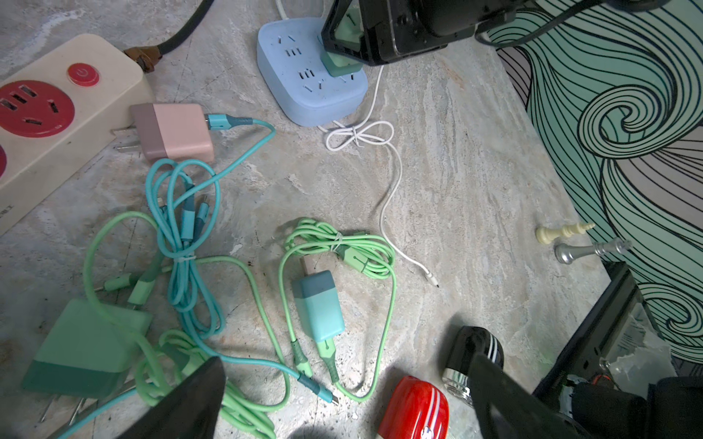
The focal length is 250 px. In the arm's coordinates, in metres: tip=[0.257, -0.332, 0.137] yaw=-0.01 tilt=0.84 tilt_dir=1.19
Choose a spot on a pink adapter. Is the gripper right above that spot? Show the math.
Pink adapter: pixel (174, 130)
Spot straight below the gripper: (292, 333)
Error right in the picture ~ -0.101 m
Error up in the picture ~ 0.139 m
Picture right, in the arm's axes = (cos(yaw), sin(yaw)) = (cos(-0.01), sin(-0.01)) = (1.000, -0.010)
Picture up, in the arm's axes = (-sin(yaw), cos(yaw)) = (0.010, 1.000)
Move = error right * picture right + error up * picture up = -0.101 * (1.000, -0.010) + 0.139 * (0.010, 1.000) = (-0.100, 0.140) m
Target = tip + move = (0.257, -0.332) + (-0.100, 0.140) = (0.157, -0.192) m
Length of the move = sqrt((-0.100)**2 + 0.140**2) = 0.172 m
Lined up (within 0.02 m)? 0.172 >= 0.02, so no
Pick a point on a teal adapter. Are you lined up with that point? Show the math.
Teal adapter: pixel (319, 308)
Spot straight below the gripper: (292, 333)
Error right in the picture ~ 0.013 m
Error up in the picture ~ 0.019 m
Picture right, in the arm's axes = (cos(yaw), sin(yaw)) = (cos(-0.01), sin(-0.01)) = (1.000, -0.010)
Picture up, in the arm's axes = (-sin(yaw), cos(yaw)) = (0.010, 1.000)
Move = error right * picture right + error up * picture up = 0.013 * (1.000, -0.010) + 0.019 * (0.010, 1.000) = (0.013, 0.019) m
Target = tip + move = (0.257, -0.332) + (0.013, 0.019) = (0.270, -0.313) m
Length of the move = sqrt(0.013**2 + 0.019**2) = 0.023 m
Lined up (within 0.02 m)? 0.023 >= 0.02, so no
